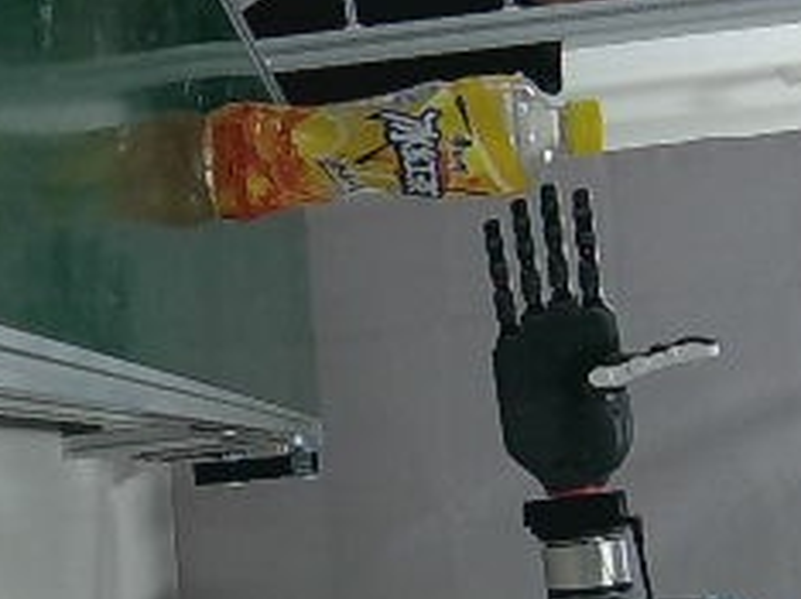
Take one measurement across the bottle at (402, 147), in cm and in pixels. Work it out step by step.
Physical size: about 6.3 cm
Endpoints: (398, 94), (407, 196)
Size in the image = sqrt((407 - 398)^2 + (196 - 94)^2) = 102 px
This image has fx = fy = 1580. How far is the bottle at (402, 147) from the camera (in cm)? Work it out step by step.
Depth = focal length * physical size / size in the image = 1580 * 6.3 / 102 = 97.6 cm
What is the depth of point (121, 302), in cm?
63.8
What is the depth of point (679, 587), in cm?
166.4
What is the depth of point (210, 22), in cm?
93.8
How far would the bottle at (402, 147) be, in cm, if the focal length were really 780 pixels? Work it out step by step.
Depth = focal length * physical size / size in the image = 780 * 6.3 / 102 = 48.2 cm
